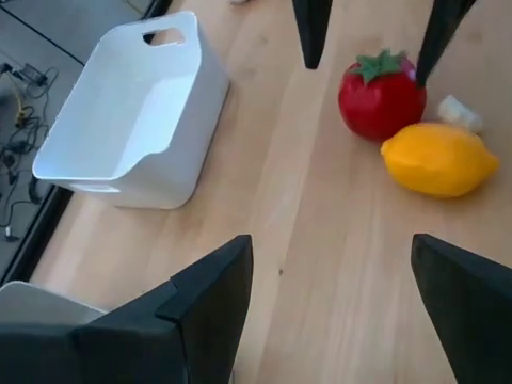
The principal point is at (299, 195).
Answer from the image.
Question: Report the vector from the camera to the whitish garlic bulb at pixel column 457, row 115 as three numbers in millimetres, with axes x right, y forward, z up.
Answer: [117, 255, 59]

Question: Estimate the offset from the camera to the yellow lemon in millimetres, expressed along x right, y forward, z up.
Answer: [94, 232, 23]

